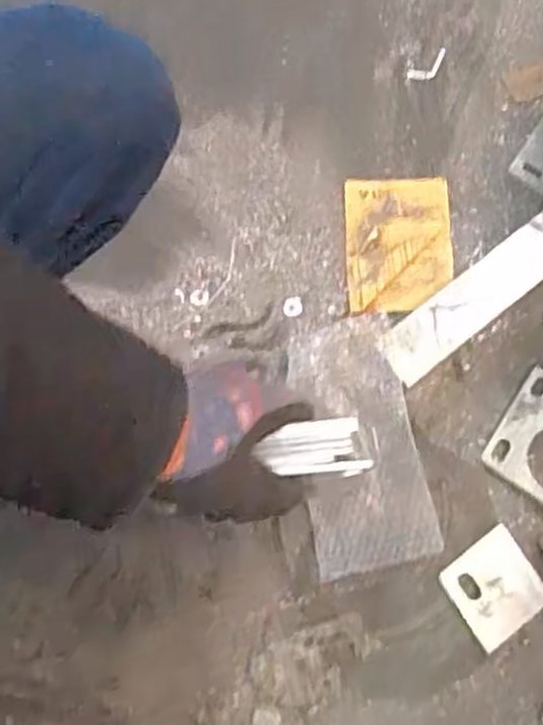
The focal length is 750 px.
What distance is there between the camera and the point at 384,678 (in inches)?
25.19

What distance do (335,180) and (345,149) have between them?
1.39 inches

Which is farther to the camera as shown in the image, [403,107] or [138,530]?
[403,107]

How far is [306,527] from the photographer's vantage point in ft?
2.174

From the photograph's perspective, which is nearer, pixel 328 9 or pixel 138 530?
pixel 138 530

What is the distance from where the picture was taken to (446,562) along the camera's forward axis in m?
0.649

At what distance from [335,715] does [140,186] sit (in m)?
0.432

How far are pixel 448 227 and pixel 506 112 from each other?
0.148 meters

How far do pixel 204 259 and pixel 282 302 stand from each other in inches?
3.38

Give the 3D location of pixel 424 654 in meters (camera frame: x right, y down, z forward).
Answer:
(0.127, 0.225, 0.642)

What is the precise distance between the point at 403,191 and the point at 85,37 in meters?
0.386

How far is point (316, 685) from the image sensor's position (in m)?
0.644

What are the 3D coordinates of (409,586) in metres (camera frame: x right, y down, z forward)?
(0.117, 0.175, 0.648)

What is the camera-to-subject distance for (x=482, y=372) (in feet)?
2.220

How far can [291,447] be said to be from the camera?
1.517 ft

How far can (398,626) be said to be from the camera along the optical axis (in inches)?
25.35

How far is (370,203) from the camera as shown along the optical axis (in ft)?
2.370

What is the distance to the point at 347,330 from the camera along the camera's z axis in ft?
2.185

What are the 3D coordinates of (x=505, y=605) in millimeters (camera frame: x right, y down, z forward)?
(194, 192, 637)

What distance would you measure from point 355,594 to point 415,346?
0.666ft
